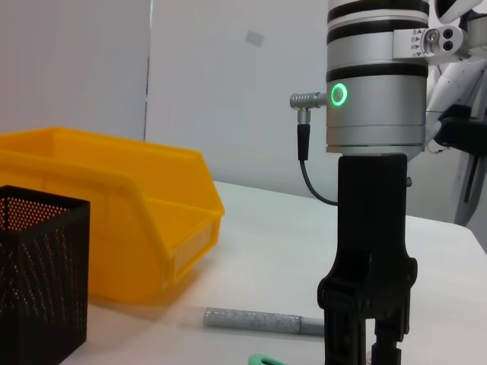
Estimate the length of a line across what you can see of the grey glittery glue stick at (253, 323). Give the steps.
Actual span ≈ 1.5 cm
Edges: (253, 331), (255, 312)
Span in pixels = √((255 − 253)² + (331 − 312)²) = 19 px
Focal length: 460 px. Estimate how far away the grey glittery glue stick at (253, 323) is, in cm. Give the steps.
Distance from the camera = focal length × actual span ÷ span in pixels = 460 × 1.5 ÷ 19 = 36.3 cm
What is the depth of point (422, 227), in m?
0.718
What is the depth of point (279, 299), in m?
0.448
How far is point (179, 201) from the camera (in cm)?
50.4
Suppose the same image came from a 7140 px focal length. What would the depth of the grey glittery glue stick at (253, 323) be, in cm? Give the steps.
Distance from the camera = focal length × actual span ÷ span in pixels = 7140 × 1.5 ÷ 19 = 563.7 cm
